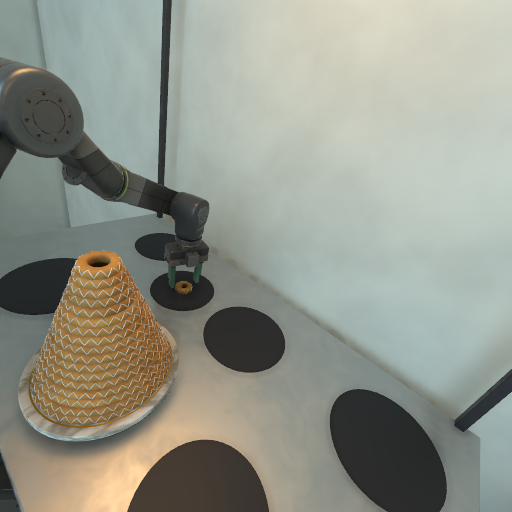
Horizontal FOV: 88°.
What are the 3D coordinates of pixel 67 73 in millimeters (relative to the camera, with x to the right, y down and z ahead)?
(-1090, -1055, 1519)

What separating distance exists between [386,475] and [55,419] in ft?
1.893

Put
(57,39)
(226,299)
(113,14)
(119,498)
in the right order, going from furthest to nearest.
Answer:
(57,39), (113,14), (226,299), (119,498)

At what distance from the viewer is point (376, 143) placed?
0.619 meters

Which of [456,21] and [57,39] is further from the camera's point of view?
[57,39]

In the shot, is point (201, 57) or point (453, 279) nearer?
point (453, 279)

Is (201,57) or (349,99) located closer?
(349,99)

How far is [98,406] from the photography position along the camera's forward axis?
16.26 inches

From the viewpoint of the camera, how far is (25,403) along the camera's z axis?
1.381 feet

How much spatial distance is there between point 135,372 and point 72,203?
6.981 feet

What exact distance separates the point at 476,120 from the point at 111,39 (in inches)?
56.48

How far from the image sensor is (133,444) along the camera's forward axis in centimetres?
44.3

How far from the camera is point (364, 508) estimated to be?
437 millimetres

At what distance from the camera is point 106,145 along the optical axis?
4.775 feet

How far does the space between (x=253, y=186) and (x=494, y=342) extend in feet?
2.451

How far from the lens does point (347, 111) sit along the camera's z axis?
64.0cm

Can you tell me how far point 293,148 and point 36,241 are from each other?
0.861 meters

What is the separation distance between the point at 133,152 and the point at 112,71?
0.362 meters

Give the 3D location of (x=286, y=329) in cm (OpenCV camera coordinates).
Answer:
(8.7, 21.1, 75.3)

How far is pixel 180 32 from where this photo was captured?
0.904 meters

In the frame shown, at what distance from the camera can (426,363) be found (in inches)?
26.85

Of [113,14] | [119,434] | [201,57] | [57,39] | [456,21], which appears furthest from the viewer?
[57,39]

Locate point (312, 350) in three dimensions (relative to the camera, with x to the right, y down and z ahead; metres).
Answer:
(0.152, 0.254, 0.707)
